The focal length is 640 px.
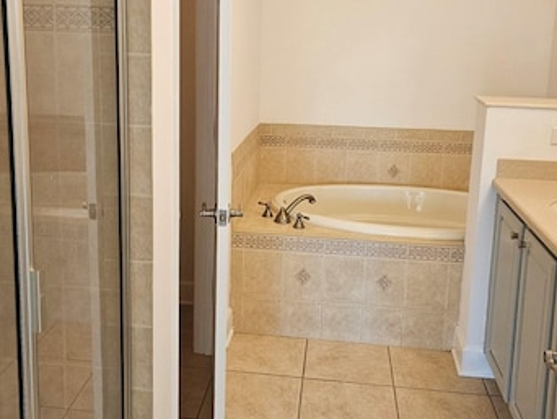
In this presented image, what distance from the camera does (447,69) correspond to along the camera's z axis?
13.1ft

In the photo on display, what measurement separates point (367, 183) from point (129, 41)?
2715 mm

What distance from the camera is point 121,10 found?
5.46 feet

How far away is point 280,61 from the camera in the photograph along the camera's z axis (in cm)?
408

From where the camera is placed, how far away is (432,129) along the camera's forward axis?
4.10 m

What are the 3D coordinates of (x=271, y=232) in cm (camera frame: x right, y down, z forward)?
(-4, 11, 329)

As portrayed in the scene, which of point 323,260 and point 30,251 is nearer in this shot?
point 30,251

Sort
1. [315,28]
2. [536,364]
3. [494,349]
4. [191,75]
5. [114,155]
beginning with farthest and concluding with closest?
[315,28] → [191,75] → [494,349] → [536,364] → [114,155]

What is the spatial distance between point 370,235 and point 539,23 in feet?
5.91

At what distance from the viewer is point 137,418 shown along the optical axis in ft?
6.40

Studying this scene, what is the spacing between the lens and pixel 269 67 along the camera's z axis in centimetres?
410

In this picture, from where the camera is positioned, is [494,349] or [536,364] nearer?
[536,364]

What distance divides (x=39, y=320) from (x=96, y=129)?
1.73 ft

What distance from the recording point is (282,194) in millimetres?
3870

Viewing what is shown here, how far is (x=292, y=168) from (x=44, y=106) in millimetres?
2766

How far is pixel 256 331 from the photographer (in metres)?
3.41

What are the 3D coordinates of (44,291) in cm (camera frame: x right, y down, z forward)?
(-58, 20, 161)

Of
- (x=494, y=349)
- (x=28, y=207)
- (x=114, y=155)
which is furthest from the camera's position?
(x=494, y=349)

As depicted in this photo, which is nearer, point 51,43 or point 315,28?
point 51,43

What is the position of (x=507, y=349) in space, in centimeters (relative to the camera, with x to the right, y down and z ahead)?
(90, 55, 260)

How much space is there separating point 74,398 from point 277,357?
4.97 ft

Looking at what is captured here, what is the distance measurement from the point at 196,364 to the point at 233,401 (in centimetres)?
37

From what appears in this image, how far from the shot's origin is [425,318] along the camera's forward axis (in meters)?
3.32
